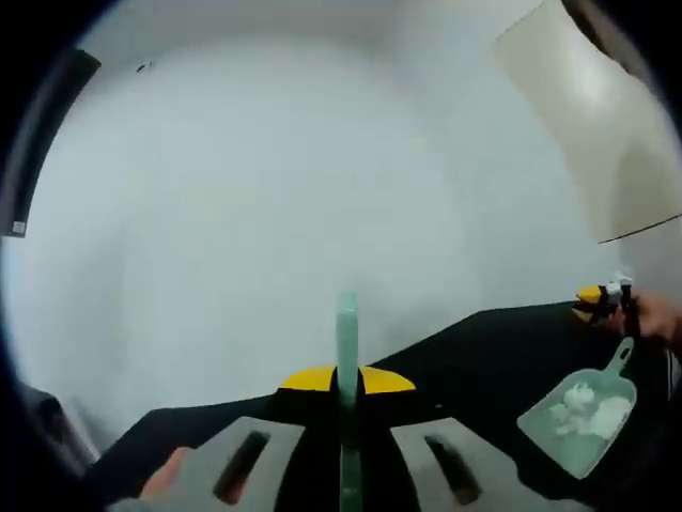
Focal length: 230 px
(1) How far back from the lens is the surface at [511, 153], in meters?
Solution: ~0.523 m.
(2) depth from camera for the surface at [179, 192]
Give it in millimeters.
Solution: ~491 mm.
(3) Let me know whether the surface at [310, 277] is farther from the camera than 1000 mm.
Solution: No.
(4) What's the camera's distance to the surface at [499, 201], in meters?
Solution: ~0.619 m.
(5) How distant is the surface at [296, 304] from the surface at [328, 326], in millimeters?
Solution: ~103 mm.
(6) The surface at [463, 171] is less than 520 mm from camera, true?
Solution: No.
